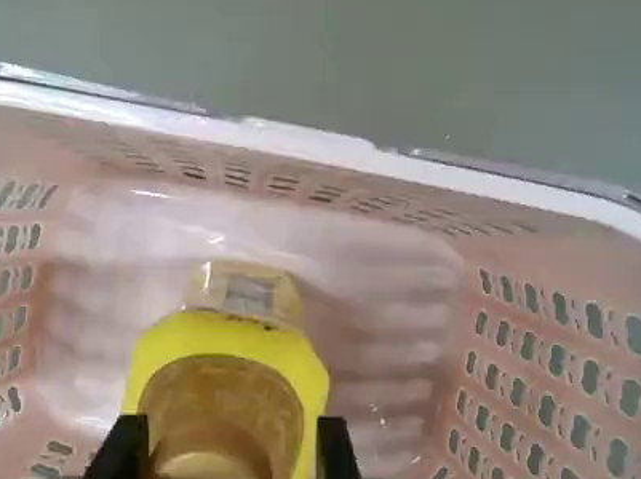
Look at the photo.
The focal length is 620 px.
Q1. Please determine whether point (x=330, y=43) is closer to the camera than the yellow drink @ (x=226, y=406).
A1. No.

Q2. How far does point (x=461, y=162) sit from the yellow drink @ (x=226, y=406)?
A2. 9.8 cm.

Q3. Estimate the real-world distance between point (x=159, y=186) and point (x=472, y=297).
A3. 18.1 cm.

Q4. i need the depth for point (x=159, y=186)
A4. 33.4 cm.

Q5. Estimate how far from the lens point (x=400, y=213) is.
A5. 30.6 cm.

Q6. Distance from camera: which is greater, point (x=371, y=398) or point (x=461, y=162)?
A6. Point (x=371, y=398).

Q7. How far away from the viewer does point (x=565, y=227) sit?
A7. 20.8 cm.

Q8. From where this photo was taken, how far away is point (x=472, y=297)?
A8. 34.6 cm.

